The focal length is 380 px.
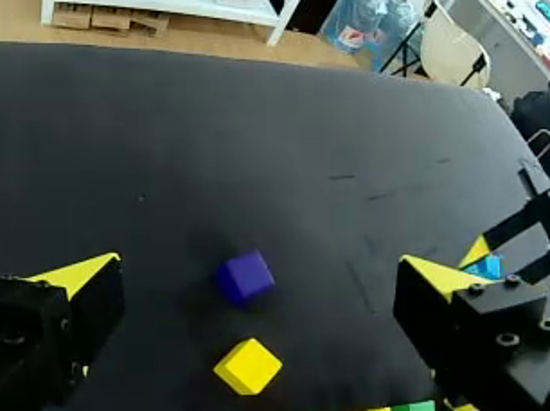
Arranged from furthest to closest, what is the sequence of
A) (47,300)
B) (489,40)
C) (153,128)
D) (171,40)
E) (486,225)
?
(489,40)
(171,40)
(486,225)
(153,128)
(47,300)

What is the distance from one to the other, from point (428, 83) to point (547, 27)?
115.51 inches

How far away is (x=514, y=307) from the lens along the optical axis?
64 mm

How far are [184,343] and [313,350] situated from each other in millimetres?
106

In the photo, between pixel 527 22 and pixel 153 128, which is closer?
pixel 153 128

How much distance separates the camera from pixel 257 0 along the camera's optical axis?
1.59 m

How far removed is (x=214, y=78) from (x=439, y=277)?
14.91 inches

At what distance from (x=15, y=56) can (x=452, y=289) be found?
41.0 centimetres

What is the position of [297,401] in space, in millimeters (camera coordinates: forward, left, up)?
(271, -19, -157)

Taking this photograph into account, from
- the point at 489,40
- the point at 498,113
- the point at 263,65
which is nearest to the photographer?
the point at 263,65

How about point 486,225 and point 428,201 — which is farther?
point 486,225

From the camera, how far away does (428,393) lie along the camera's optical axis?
0.32 metres

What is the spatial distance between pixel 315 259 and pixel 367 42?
6.878ft

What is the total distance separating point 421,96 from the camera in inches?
24.54

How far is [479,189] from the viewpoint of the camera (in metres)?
0.55

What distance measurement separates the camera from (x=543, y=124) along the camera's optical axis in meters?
1.61

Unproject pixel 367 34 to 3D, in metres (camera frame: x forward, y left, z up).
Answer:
(2.055, -0.571, 1.001)

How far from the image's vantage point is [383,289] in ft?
1.19

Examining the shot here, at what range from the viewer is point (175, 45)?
59.95 inches

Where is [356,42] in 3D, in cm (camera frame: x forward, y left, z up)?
(207.4, -50.2, 95.9)

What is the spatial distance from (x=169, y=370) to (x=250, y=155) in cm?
22.2

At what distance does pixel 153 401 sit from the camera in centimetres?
22.8

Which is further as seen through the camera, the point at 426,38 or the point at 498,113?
the point at 426,38
